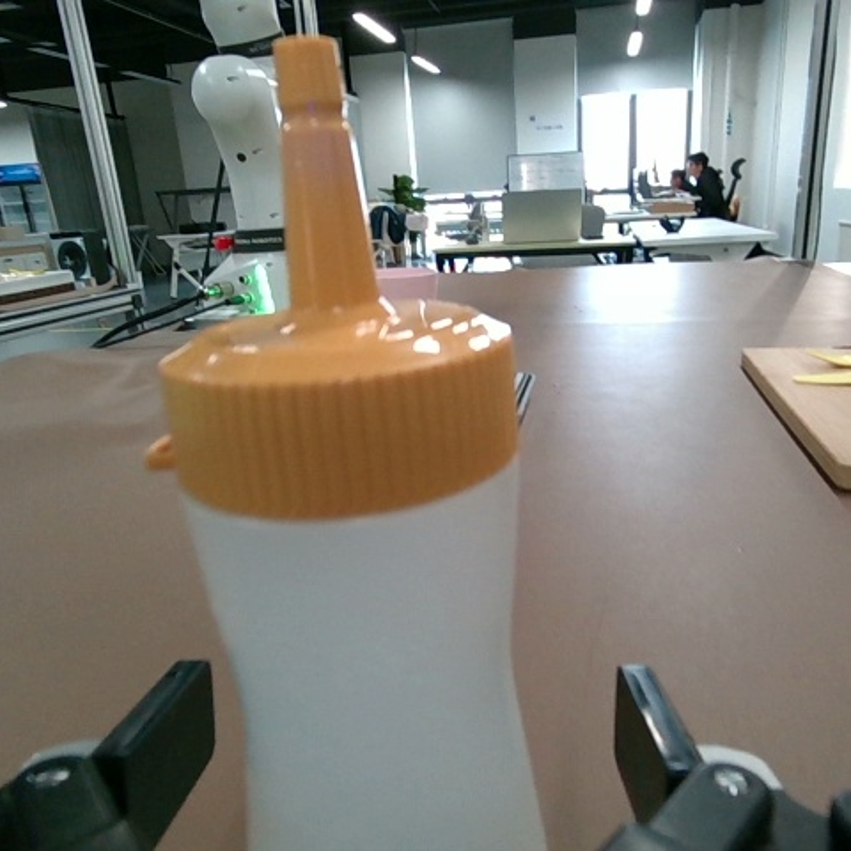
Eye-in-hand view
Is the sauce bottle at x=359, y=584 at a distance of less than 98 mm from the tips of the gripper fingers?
Yes

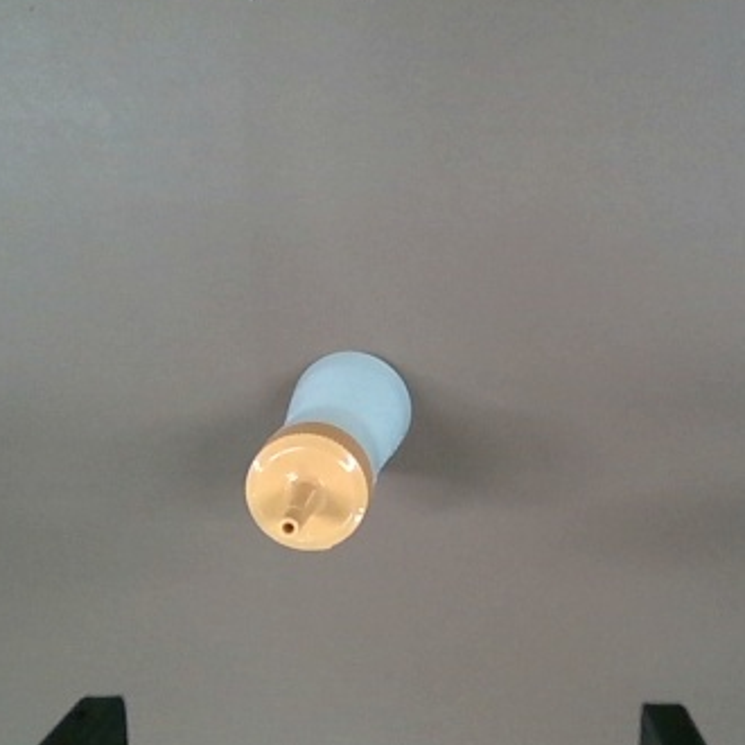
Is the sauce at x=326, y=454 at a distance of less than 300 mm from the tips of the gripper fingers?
Yes

